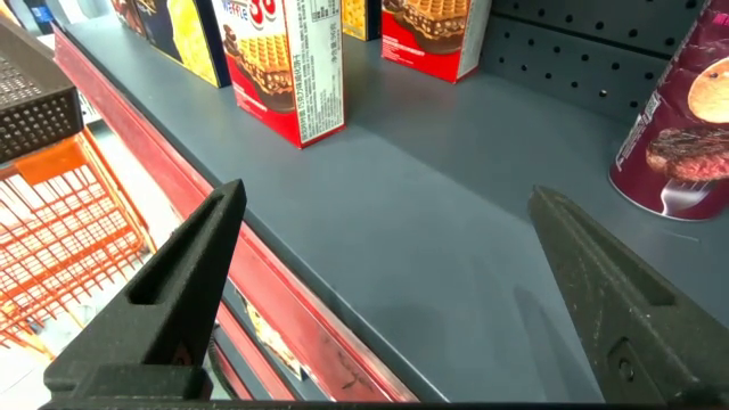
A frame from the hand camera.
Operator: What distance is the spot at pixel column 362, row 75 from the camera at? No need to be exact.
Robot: approx. 15 in
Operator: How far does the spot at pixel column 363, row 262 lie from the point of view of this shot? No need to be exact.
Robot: approx. 8 in
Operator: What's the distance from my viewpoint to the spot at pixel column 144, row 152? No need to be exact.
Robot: approx. 13 in
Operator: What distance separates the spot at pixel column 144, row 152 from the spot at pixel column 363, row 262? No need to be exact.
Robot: approx. 10 in
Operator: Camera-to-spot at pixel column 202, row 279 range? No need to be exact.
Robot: approx. 3 in
